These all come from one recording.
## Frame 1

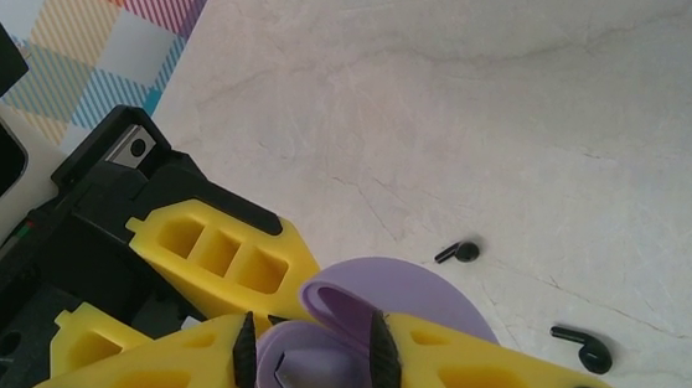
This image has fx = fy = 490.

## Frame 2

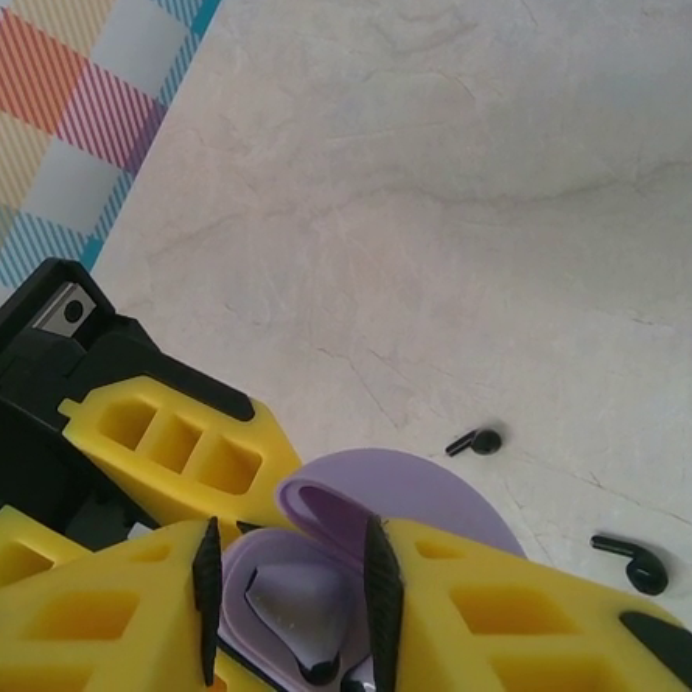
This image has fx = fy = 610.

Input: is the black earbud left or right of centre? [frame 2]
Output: right
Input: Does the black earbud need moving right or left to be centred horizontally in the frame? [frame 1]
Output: left
